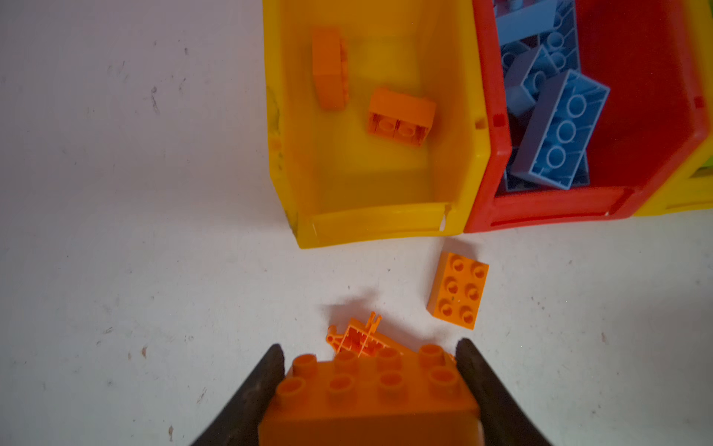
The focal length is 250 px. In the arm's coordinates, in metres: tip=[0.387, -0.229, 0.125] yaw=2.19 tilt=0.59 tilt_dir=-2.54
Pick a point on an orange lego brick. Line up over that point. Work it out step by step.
Orange lego brick: pixel (370, 398)
Spot straight below the gripper: (357, 363)
Error right in the image ≈ 0.005 m
Error up in the image ≈ -0.002 m
Image right, in the arm's axes = (cos(yaw), sin(yaw)) = (cos(2.19), sin(2.19)) = (-0.580, 0.814)
Image up, in the arm's axes = (-sin(yaw), cos(yaw)) = (-0.814, -0.580)
Move = error right × image right + error up × image up = 0.005 × (-0.580, 0.814) + (-0.002) × (-0.814, -0.580) = (-0.001, 0.005) m
Goal = tip + move = (0.387, -0.229) + (-0.001, 0.005) = (0.386, -0.224) m
Distance to move = √((-0.001)² + 0.005²) = 0.005 m
Lined up already (within 0.02 m)? 0.005 < 0.02, so yes
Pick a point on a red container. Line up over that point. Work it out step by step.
Red container: pixel (540, 208)
Spot straight below the gripper: (357, 363)
Error right in the image ≈ 0.129 m
Error up in the image ≈ 0.066 m
Image right, in the arm's axes = (cos(yaw), sin(yaw)) = (cos(2.19), sin(2.19)) = (-0.580, 0.814)
Image up, in the arm's axes = (-sin(yaw), cos(yaw)) = (-0.814, -0.580)
Move = error right × image right + error up × image up = 0.129 × (-0.580, 0.814) + 0.066 × (-0.814, -0.580) = (-0.129, 0.067) m
Goal = tip + move = (0.387, -0.229) + (-0.129, 0.067) = (0.258, -0.162) m
Distance to move = √((-0.129)² + 0.067²) = 0.145 m
Lined up already (within 0.02 m)? 0.145 ≥ 0.02, so no
